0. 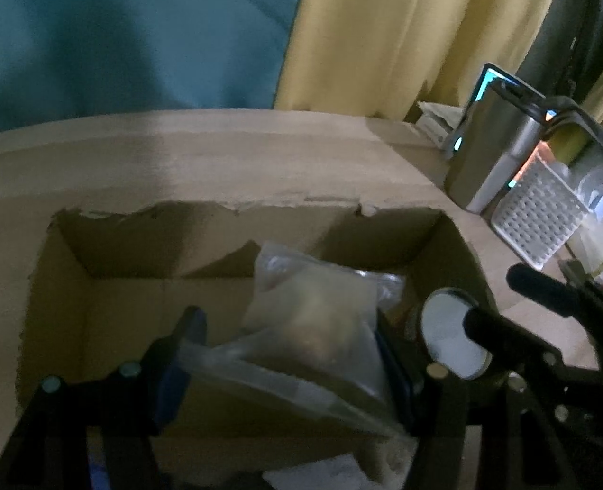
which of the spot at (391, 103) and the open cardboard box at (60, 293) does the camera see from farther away That would be the spot at (391, 103).
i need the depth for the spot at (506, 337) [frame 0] 98 millimeters, roughly.
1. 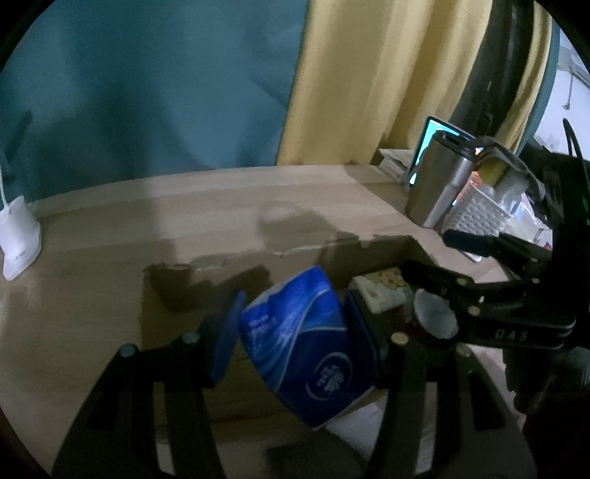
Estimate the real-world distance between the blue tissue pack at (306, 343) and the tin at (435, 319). That's roughly 126 millimeters.
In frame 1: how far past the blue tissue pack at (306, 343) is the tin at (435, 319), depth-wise Around 56 millimeters deeper.
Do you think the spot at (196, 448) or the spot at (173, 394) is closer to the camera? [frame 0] The spot at (173, 394).
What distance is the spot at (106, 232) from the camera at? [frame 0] About 140 millimeters from the camera.
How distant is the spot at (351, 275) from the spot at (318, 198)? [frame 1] Roughly 176 millimeters.
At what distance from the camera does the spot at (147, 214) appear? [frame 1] Maybe 276 millimeters.
